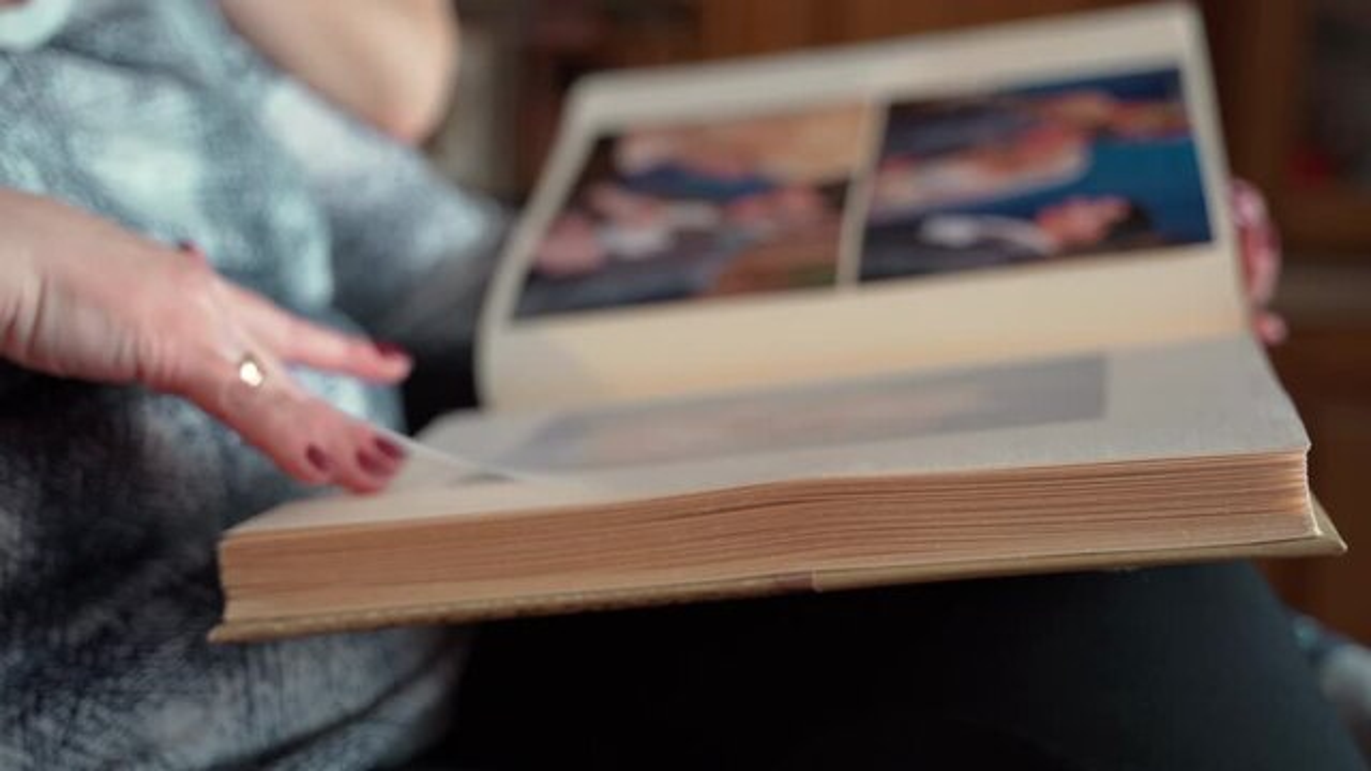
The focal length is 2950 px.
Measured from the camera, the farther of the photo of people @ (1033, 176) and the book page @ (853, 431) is the photo of people.
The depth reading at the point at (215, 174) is 38.1 in.
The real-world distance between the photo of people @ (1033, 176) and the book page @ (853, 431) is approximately 8.2 in.
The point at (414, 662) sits 36.3 in from the camera.
